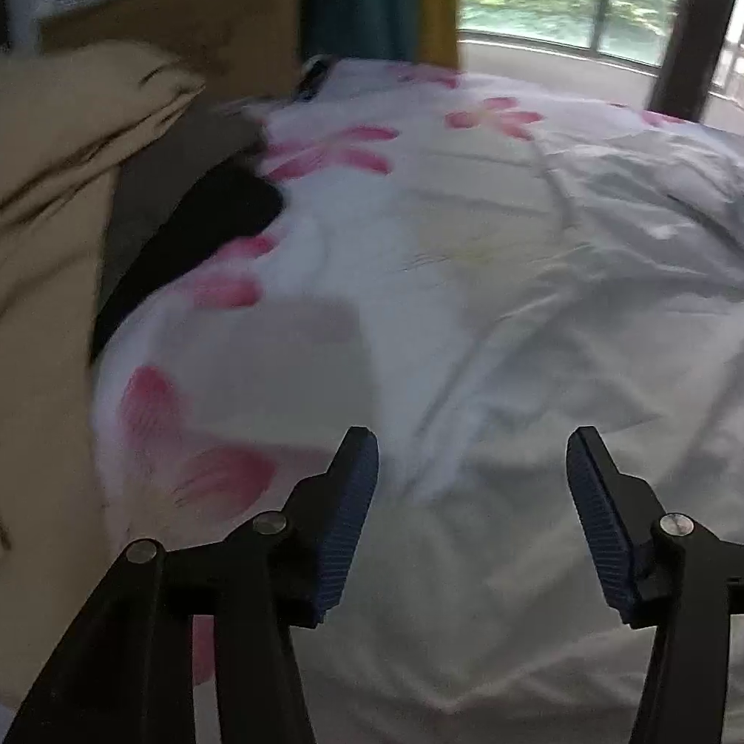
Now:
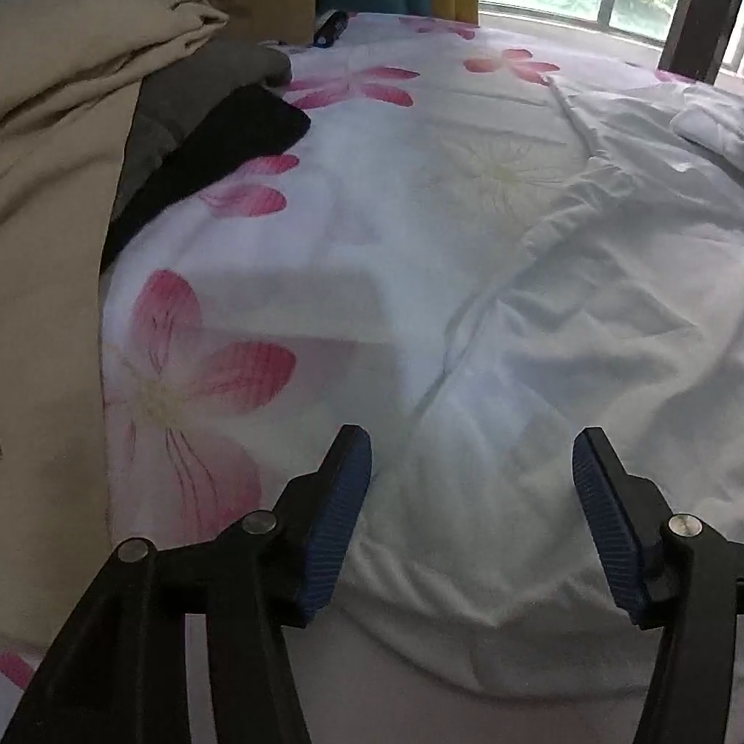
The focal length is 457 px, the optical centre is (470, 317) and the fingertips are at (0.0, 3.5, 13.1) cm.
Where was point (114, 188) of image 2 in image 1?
[94, 285]
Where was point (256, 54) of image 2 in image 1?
[228, 129]
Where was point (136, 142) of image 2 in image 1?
[114, 233]
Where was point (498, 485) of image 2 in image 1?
[462, 587]
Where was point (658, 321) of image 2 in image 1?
[627, 414]
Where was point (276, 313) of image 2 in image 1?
[253, 416]
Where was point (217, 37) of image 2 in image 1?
[193, 106]
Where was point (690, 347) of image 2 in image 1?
[659, 440]
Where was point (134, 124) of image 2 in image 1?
[110, 215]
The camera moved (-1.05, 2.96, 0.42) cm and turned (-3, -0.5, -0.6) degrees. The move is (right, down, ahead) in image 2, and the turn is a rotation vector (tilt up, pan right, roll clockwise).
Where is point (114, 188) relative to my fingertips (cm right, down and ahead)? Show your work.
Same point in image 1: (94, 285)
Lens distortion: too large to triangulate
Depth ~ 13.7 cm
Right of the camera ~ -14.4 cm
Down from the camera ~ -5.2 cm
From the fingertips = (right, down, depth) - fingertips = (-14.4, -5.2, 13.7) - (0.0, 3.5, 13.1) = (-14.4, -8.7, 0.6) cm
Would closing now pinch that exact spot? no
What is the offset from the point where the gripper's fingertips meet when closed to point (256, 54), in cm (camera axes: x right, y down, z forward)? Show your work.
Same point in image 1: (228, 129)
Lens distortion: too large to triangulate
Depth ~ 22.0 cm
Right of the camera ~ -13.0 cm
Down from the camera ~ -15.9 cm
From the fingertips = (right, down, depth) - fingertips = (-13.0, -15.9, 22.0) - (0.0, 3.5, 13.1) = (-13.0, -19.4, 8.9) cm
Would closing now pinch that exact spot? no
